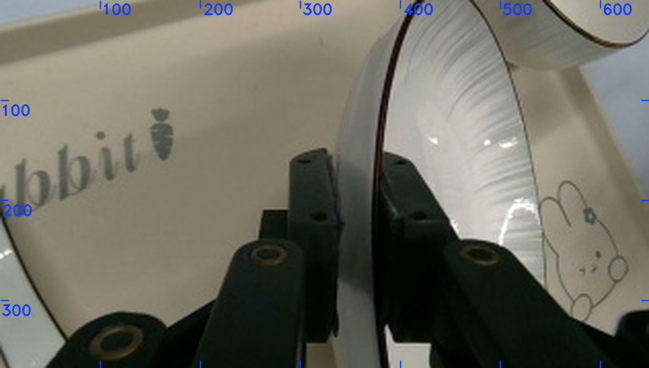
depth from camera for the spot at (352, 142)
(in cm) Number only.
10.2
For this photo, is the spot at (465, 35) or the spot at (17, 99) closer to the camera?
spot at (17, 99)
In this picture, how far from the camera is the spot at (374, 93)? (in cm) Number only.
10.1
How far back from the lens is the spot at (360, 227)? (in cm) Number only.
9.2
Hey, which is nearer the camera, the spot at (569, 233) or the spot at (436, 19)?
spot at (436, 19)
